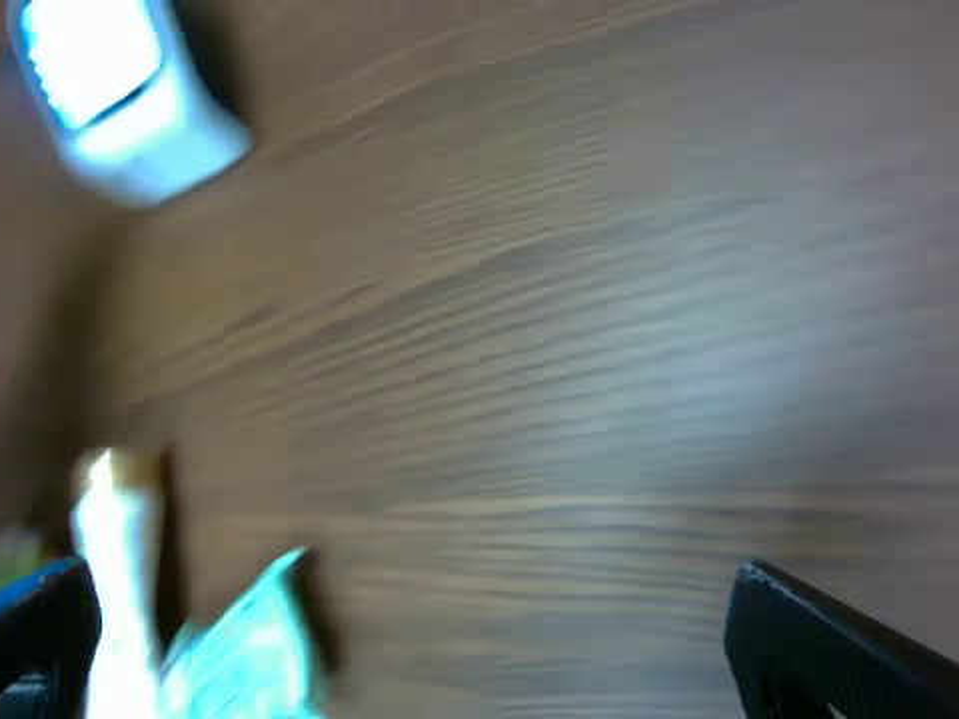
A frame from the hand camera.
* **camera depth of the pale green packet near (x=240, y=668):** 33.6 centimeters
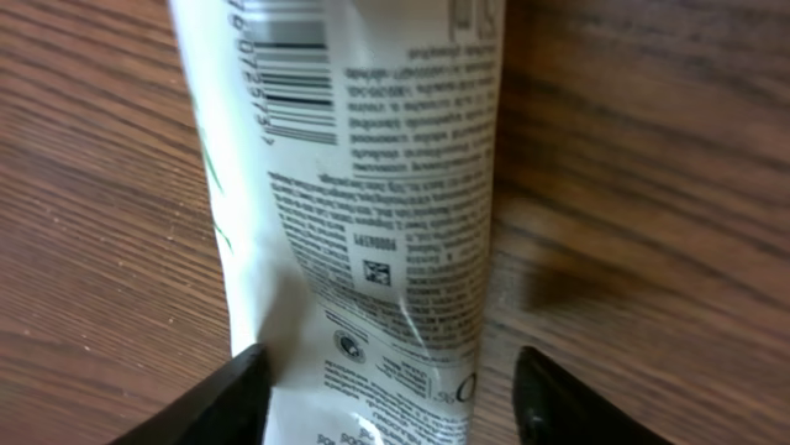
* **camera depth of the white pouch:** 5.9 centimeters
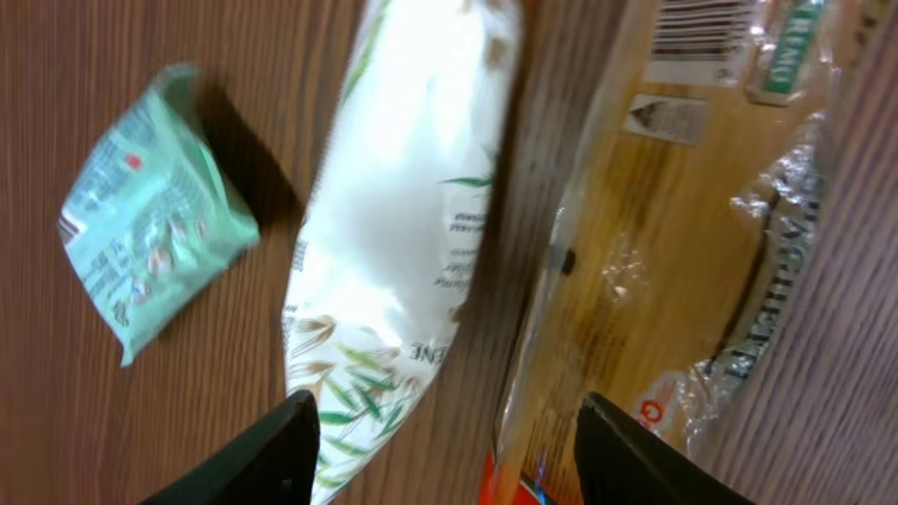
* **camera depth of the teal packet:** 19.8 centimeters
